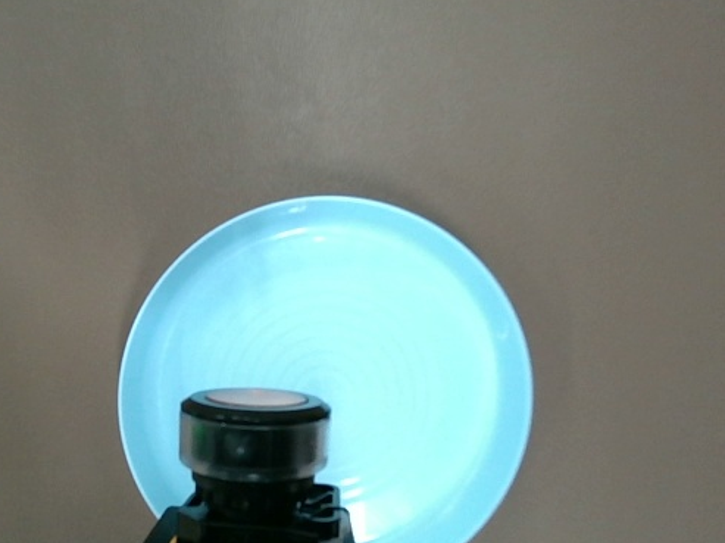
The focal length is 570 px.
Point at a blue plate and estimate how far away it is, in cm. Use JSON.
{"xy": [346, 300], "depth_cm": 26.1}
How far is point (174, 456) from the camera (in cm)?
27.1
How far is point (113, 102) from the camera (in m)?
0.250
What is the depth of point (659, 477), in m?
0.286
